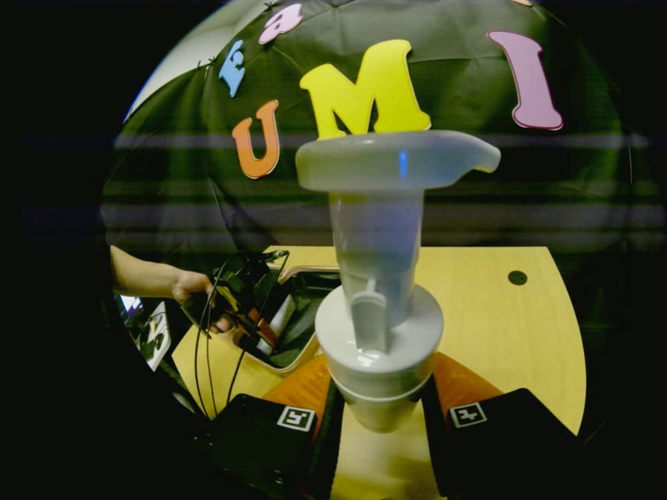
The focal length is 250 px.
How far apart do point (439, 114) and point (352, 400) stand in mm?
706

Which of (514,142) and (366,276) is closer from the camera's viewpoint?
(366,276)

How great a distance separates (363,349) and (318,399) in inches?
1.59

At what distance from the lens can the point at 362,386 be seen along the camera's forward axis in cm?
7.6

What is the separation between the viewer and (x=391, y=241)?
0.06 m

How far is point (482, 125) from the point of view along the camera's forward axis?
0.49 metres

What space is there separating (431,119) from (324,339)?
0.68 meters

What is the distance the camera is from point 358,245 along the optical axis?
6.2cm

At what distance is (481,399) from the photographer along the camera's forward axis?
0.07 m

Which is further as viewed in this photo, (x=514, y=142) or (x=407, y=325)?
(x=514, y=142)

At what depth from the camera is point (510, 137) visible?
1.558 ft

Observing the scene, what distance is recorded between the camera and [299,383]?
0.10 m

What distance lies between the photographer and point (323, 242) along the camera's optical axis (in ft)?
3.09

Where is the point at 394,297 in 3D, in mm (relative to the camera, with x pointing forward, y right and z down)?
(68, 17, 15)

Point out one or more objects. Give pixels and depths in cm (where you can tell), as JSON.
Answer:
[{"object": "white pump bottle", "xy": [380, 326], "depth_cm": 6.6}, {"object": "light wooden table", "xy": [499, 334]}, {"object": "open suitcase", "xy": [298, 348]}]

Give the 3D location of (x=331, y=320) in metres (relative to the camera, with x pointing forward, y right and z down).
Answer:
(0.086, -0.001, 0.029)

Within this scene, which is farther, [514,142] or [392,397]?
[514,142]

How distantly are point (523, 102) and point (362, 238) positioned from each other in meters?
0.75
